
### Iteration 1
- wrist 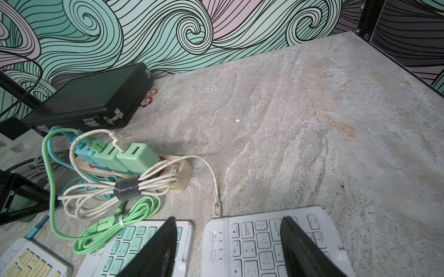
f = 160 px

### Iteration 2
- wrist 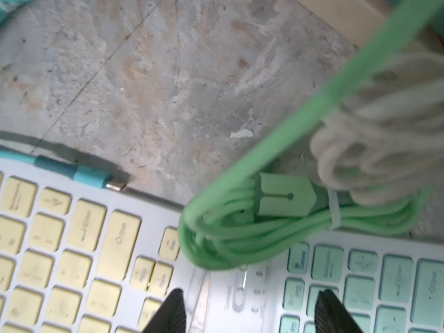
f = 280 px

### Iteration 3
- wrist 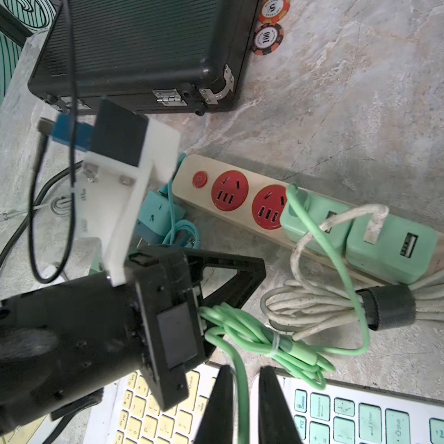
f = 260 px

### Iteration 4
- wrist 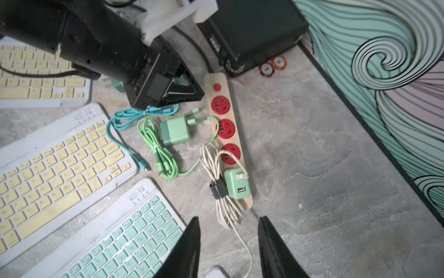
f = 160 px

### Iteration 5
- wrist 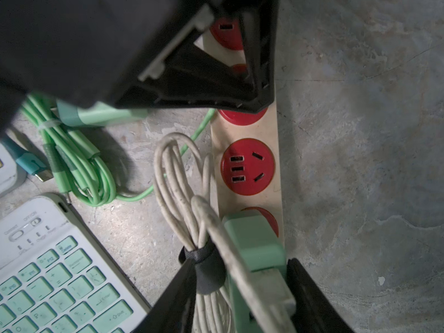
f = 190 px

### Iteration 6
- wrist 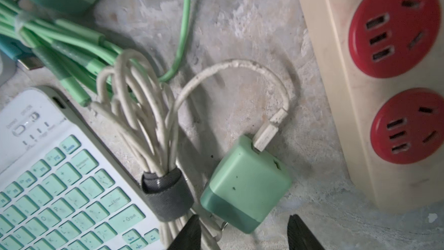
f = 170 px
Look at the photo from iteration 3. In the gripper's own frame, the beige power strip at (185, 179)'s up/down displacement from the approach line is 1.3 centimeters up.
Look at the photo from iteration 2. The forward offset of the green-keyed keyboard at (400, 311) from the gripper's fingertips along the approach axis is 2.5 centimeters.
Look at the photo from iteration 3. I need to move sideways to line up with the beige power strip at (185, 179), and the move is 5.9 centimeters left.
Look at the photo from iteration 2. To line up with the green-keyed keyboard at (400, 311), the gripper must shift right.
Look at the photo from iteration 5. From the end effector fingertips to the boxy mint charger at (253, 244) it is 2.2 centimeters.
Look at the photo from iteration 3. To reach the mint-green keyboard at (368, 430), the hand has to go right.
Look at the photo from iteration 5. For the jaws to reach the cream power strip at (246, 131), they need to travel 0.6 centimeters right, 4.8 centimeters up and 6.0 centimeters forward.
